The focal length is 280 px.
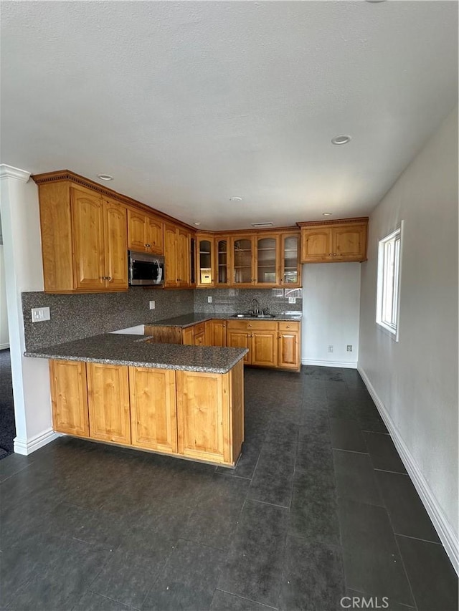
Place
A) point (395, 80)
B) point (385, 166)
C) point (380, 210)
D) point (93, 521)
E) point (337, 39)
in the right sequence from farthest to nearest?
point (380, 210) → point (385, 166) → point (93, 521) → point (395, 80) → point (337, 39)

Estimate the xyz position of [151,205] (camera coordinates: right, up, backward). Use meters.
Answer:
(-0.91, 1.18, -3.32)

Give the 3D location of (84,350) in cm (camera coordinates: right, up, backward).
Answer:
(-126, -39, -246)

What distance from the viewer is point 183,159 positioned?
2.12 meters

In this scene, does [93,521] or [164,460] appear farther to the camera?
[164,460]

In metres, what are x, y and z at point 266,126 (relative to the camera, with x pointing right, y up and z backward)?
(0.22, 1.08, -1.70)

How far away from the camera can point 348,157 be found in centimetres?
212

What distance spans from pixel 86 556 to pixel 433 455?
208cm

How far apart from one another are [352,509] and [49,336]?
9.05ft

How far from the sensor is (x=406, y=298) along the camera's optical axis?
7.48 ft

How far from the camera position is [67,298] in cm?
276

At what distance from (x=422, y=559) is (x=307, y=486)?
2.34 feet

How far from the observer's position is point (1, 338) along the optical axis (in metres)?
5.98

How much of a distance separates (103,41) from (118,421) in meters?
2.44

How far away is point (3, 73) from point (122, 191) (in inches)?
62.9

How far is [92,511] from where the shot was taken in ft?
5.93

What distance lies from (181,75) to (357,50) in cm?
75

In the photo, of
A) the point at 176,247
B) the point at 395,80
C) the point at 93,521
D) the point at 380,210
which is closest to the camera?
the point at 395,80

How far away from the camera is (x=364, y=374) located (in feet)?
13.5

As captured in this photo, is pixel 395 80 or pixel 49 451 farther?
pixel 49 451

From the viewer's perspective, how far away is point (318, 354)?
16.2 feet

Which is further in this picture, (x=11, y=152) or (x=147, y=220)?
(x=147, y=220)

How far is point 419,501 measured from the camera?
186 centimetres
